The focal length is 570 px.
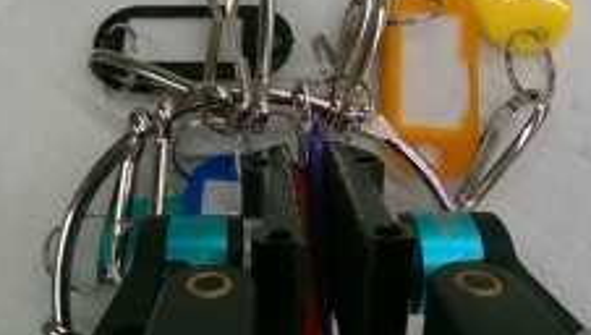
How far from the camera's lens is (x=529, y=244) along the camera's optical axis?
0.128m

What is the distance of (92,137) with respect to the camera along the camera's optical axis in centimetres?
13.2

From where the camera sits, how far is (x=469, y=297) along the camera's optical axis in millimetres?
68

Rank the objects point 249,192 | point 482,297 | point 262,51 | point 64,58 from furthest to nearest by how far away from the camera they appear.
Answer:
point 64,58
point 262,51
point 249,192
point 482,297

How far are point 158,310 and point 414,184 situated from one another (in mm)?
75

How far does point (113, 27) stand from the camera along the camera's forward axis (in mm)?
138

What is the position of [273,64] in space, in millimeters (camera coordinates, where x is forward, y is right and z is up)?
(123, -5, 22)

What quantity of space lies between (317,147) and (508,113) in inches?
2.27

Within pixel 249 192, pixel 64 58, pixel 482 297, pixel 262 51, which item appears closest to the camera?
pixel 482 297

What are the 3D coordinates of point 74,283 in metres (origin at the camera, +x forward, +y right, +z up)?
(0.123, -0.049, -0.026)

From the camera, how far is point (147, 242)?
0.269ft

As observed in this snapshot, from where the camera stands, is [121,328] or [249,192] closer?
[121,328]

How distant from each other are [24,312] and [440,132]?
0.101 metres

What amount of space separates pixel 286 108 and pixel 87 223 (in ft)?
0.173

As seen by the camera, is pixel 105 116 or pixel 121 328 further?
pixel 105 116

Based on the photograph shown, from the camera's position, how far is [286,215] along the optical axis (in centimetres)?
8.3

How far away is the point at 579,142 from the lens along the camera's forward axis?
13.5 cm

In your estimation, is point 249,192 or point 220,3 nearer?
point 249,192

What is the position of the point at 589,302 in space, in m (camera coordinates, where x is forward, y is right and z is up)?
(0.126, 0.062, -0.029)

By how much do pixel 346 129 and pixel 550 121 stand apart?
0.186 ft

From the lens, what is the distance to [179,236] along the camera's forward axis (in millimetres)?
82

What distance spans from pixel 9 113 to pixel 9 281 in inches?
1.59

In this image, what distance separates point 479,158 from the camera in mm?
131
